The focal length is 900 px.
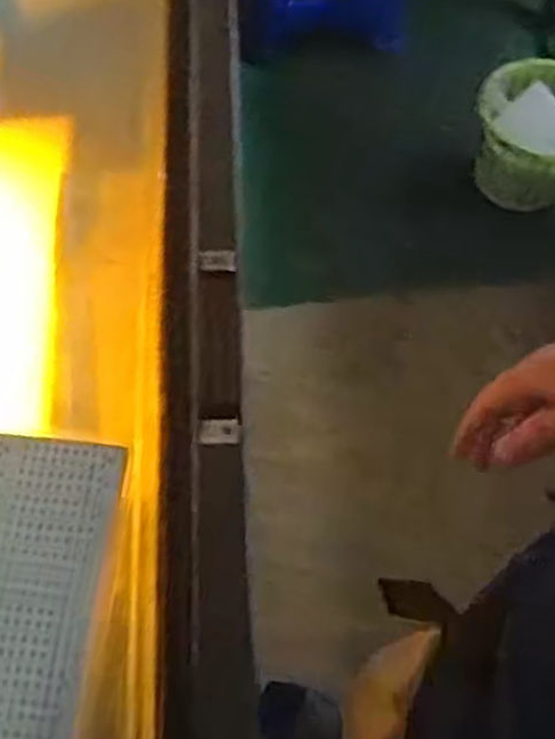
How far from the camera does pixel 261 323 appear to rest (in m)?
1.562

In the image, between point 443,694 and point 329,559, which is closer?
point 443,694

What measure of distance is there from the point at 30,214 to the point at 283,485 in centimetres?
68.2

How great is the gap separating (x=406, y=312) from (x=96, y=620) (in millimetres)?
1079

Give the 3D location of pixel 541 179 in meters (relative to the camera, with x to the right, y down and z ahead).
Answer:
(0.529, -0.384, 1.813)

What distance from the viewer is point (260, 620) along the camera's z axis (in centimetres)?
139.0

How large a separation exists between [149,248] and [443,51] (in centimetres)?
140.0

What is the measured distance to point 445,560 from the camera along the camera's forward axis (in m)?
1.512

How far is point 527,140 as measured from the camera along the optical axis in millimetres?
1791

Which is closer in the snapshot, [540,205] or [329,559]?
[329,559]

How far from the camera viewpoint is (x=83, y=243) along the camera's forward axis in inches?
35.52

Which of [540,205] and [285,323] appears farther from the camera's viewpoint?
[540,205]

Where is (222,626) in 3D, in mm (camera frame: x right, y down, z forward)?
(-44, 199, 719)

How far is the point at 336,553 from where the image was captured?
147.3cm

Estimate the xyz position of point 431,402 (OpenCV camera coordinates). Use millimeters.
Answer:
(270, 55, 1623)

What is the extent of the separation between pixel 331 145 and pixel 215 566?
1457 millimetres

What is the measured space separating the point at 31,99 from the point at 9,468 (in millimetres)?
534

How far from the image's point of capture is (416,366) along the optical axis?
1.636 metres

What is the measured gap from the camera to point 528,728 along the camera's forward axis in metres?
0.552

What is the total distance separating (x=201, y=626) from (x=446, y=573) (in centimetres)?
86.0

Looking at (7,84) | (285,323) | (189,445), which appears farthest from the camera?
(285,323)

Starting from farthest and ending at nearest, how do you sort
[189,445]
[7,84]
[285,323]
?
1. [285,323]
2. [7,84]
3. [189,445]

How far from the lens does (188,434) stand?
0.737 m
